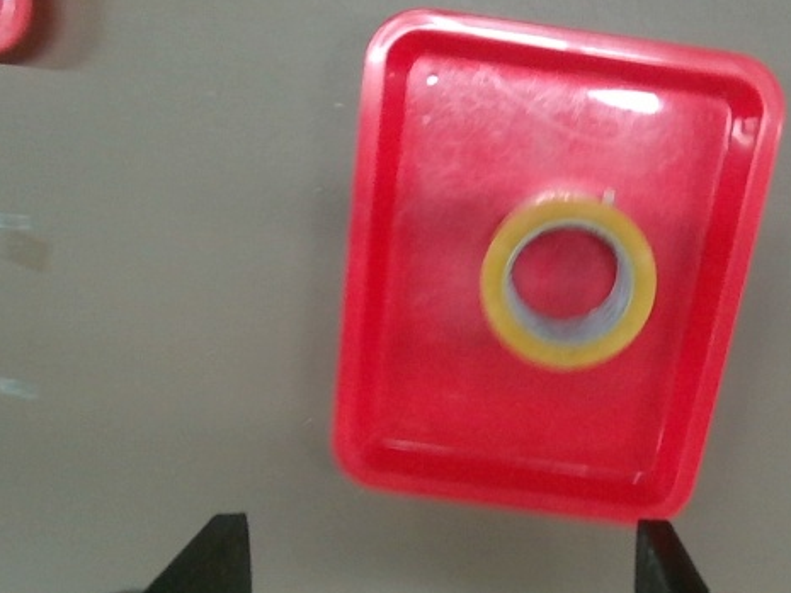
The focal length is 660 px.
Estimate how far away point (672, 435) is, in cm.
48.4
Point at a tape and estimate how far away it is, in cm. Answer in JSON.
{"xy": [580, 342], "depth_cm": 43.2}
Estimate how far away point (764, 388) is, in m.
0.483
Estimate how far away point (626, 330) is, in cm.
42.3
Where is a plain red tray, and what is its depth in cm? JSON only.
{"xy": [485, 112], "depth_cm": 44.1}
